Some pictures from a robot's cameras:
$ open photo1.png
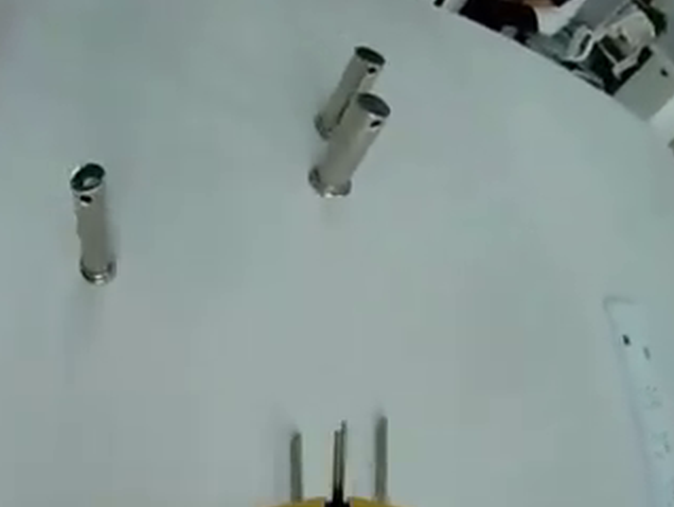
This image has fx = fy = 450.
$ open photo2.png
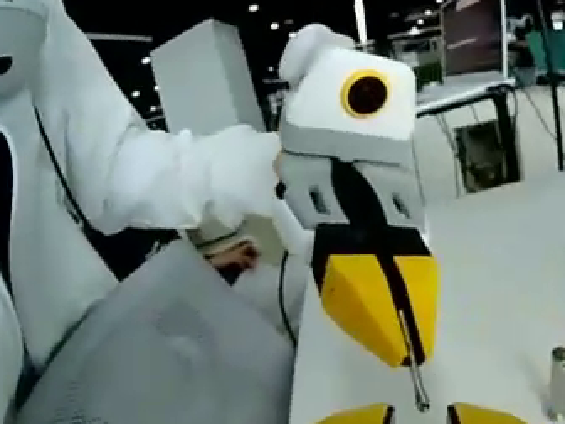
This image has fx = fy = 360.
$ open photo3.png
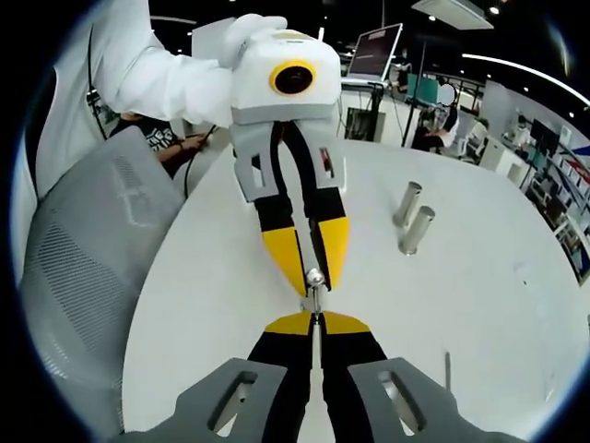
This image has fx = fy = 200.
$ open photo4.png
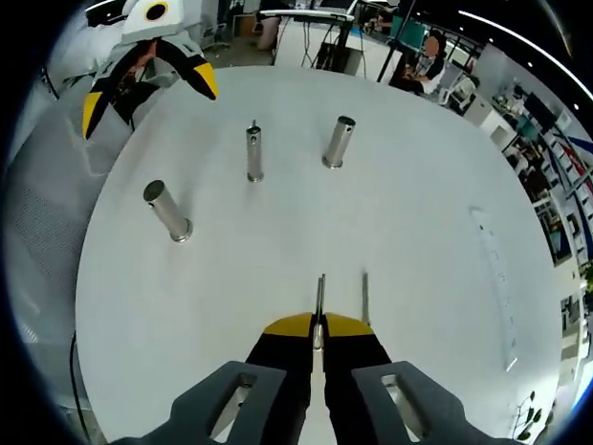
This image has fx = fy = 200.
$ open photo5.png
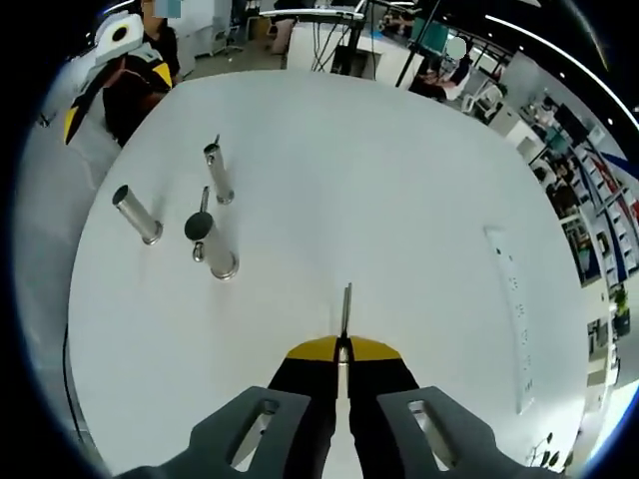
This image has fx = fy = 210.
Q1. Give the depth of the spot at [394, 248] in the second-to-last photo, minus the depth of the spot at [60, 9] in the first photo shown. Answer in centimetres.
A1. -8.6 cm.

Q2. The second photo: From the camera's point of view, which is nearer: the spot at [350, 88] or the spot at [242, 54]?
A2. The spot at [350, 88].

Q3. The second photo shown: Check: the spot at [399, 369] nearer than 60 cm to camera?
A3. Yes.

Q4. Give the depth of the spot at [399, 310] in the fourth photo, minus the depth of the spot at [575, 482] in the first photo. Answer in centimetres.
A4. -6.1 cm.

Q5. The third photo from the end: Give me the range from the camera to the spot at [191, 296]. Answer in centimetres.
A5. Approx. 16.8 cm.

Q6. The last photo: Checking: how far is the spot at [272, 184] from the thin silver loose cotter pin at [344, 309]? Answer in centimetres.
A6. Approx. 14.6 cm.

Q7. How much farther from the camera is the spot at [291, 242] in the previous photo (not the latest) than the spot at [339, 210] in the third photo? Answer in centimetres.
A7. 5.7 cm.

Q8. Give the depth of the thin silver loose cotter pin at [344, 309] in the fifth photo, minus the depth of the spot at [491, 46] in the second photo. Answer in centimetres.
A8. -42.1 cm.

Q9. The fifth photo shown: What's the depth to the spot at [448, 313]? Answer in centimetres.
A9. Approx. 18.8 cm.

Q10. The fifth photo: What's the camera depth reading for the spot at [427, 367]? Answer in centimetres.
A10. Approx. 15.9 cm.

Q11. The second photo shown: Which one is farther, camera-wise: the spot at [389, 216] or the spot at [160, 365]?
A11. The spot at [160, 365].

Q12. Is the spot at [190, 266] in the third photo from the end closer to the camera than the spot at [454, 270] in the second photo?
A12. Yes.

